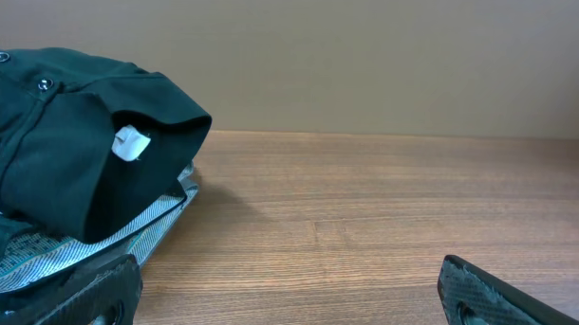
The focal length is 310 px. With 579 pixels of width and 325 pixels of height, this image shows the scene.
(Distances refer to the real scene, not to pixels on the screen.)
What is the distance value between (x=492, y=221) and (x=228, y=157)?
401mm

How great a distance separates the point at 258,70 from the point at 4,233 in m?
0.430

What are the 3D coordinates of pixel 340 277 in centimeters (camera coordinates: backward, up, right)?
(-31.3, -11.7, 5.2)

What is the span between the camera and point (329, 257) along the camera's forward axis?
0.337 metres

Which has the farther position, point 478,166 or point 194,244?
point 478,166

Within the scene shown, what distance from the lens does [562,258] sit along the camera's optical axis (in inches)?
14.21

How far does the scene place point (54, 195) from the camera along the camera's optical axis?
0.215 meters

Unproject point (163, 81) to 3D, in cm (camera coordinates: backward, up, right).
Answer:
(-31.8, 8.4, -12.9)

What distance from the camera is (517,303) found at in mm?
64

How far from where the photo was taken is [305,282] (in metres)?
0.304

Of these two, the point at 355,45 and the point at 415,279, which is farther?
the point at 355,45

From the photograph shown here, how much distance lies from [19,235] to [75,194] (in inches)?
1.76

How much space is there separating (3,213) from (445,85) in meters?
0.670

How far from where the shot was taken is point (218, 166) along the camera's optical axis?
19.15 inches

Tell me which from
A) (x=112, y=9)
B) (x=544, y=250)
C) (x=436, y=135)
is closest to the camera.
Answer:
(x=544, y=250)

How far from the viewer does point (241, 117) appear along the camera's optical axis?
60.1 cm

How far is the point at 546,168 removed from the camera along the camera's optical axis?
57.1 centimetres

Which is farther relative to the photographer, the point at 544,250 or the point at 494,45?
the point at 494,45

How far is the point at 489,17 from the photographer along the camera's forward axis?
1.790 feet

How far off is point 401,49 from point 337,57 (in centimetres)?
12.1

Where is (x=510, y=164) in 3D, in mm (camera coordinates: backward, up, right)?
(-572, -4, 417)

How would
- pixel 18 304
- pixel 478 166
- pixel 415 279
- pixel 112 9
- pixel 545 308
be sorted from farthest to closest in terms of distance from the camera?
pixel 478 166 → pixel 112 9 → pixel 415 279 → pixel 18 304 → pixel 545 308

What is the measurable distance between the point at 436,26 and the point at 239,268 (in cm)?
52.6
